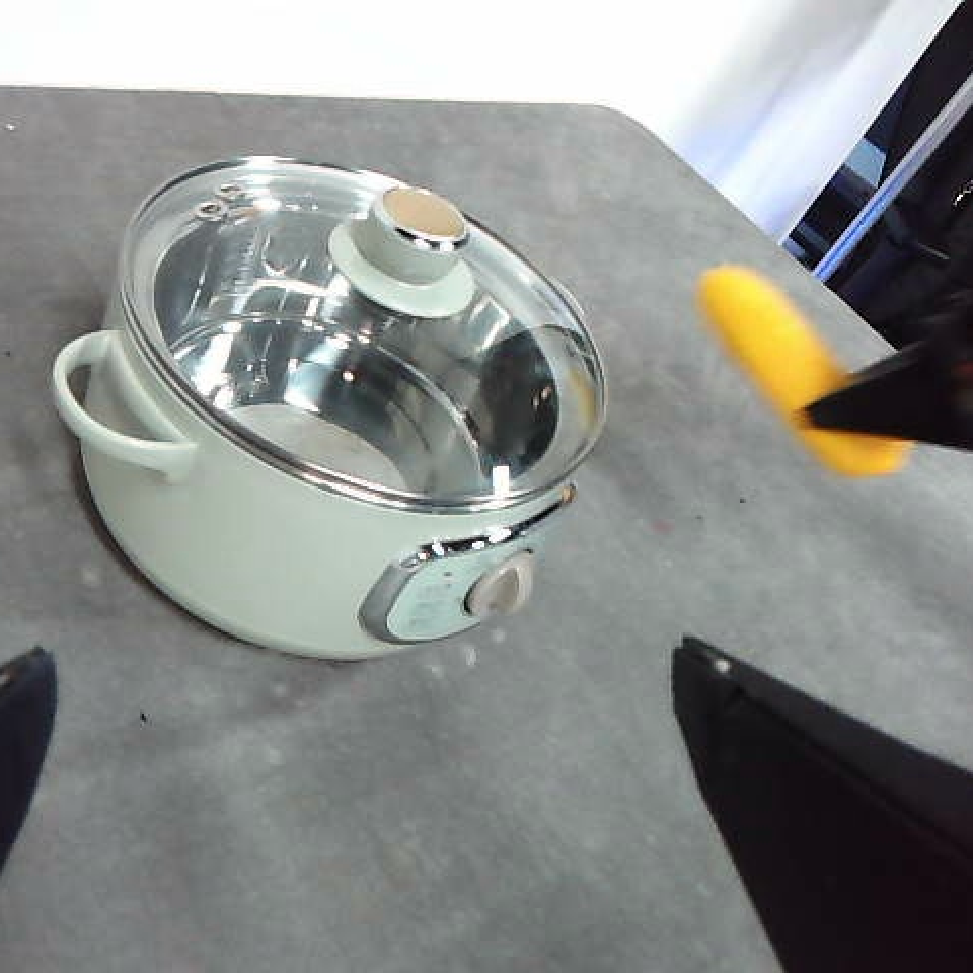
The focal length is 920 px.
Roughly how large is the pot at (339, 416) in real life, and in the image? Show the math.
Real size ~ 21.6 cm
Edge pixels: (109, 302), (551, 523)
Size in pixels = sqrt((551 - 109)**2 + (523 - 302)**2) = 494 px
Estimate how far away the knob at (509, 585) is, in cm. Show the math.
Real size ~ 3.3 cm
Edge pixels: (469, 611), (531, 572)
Size in pixels = sqrt((531 - 469)**2 + (611 - 572)**2) = 73 px
Depth = focal length * real size / size in pixels = 920 * 3.3 / 73 = 41.6 cm
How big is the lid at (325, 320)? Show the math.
Real size ~ 23.4 cm
Edge pixels: (124, 247), (600, 420)
Size in pixels = sqrt((600 - 124)**2 + (420 - 247)**2) = 506 px
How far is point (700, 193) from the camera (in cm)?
103.2
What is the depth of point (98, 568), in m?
0.457
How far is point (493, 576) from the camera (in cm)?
40.6
